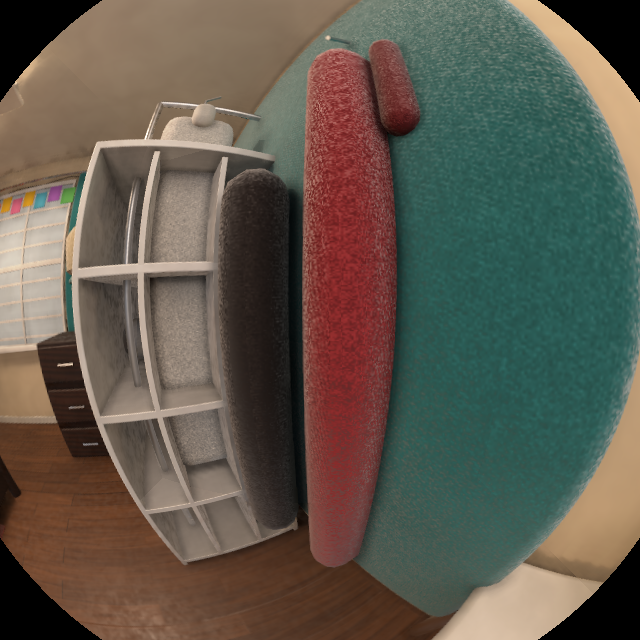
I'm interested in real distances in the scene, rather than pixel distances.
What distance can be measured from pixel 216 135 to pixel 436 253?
993 mm

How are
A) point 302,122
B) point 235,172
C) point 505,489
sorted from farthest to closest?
point 235,172 → point 302,122 → point 505,489

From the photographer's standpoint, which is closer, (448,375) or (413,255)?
(448,375)

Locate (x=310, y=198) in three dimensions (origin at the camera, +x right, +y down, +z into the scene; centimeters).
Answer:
(-1.5, -19.5, 34.0)

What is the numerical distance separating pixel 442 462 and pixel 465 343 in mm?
204

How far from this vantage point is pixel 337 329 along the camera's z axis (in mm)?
340

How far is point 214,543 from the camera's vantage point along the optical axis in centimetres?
67.6

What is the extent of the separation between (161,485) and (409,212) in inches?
50.18

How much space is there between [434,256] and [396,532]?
592 mm

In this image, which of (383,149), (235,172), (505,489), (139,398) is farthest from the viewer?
(235,172)

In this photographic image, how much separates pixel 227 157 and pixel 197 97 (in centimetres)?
150.1

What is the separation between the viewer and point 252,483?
2.035ft

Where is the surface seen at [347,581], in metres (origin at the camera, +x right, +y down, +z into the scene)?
(0.134, 1.270, 0.607)

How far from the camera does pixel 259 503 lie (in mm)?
633

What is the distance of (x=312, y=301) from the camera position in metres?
0.358

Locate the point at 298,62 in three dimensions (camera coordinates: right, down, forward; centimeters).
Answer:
(-9.0, -107.7, 54.0)

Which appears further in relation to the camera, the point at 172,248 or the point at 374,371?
the point at 172,248

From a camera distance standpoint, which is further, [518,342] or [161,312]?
[161,312]

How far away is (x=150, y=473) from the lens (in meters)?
0.718

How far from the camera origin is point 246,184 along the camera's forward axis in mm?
501

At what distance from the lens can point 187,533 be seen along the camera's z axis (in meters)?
0.753

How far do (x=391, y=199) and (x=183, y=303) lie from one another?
2.463 feet

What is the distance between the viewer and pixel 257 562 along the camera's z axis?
27.73 inches
